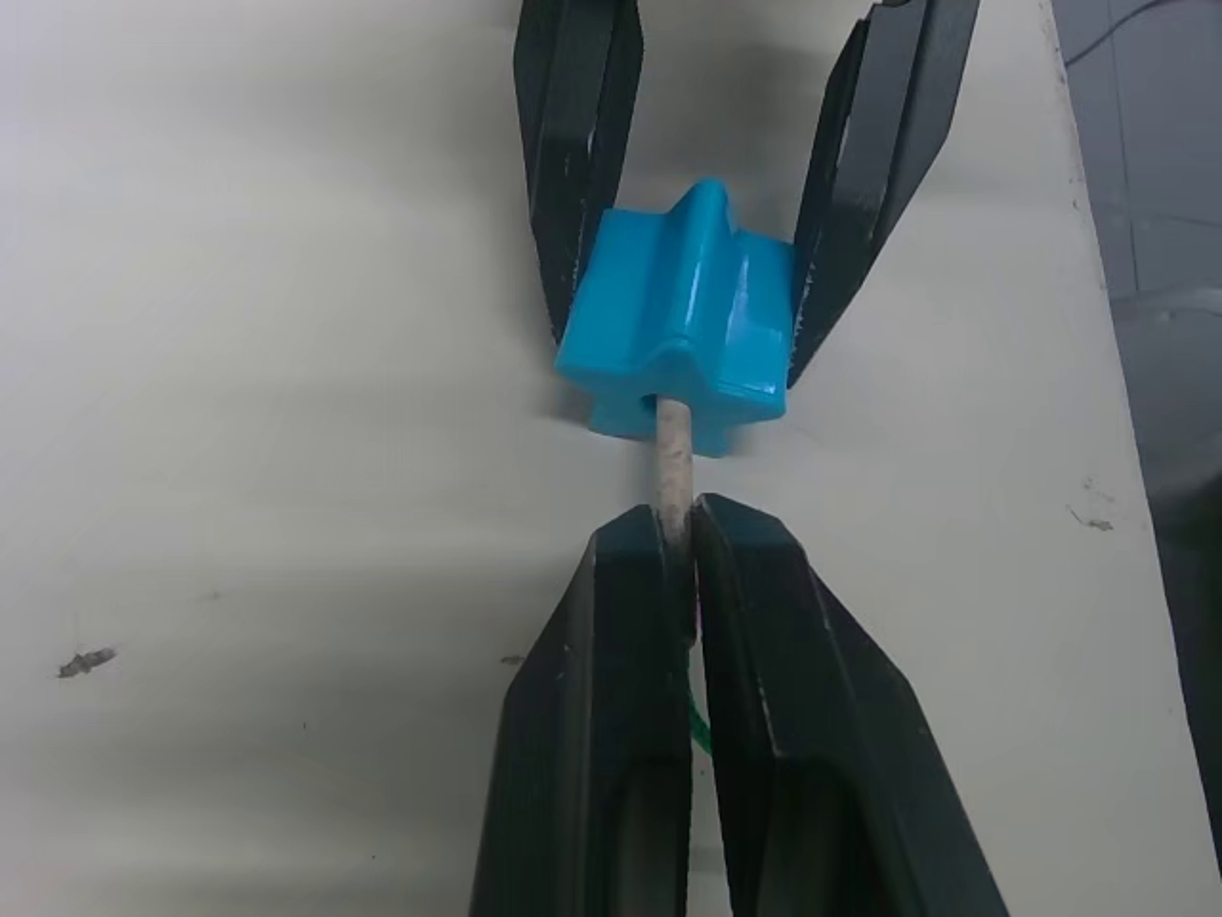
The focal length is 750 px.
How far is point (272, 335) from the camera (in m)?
0.125
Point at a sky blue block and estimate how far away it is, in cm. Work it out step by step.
Position in the image: (680, 314)
Edges: (579, 290), (792, 334)
Size in the image = sqrt((792 - 579)**2 + (334 - 290)**2) = 217 px
Physical size ~ 3.2 cm
Distance from the camera = focal length * physical size / size in the image = 750 * 3.2 / 217 = 11.1 cm
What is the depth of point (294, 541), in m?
0.112
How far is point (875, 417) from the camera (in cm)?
12.6
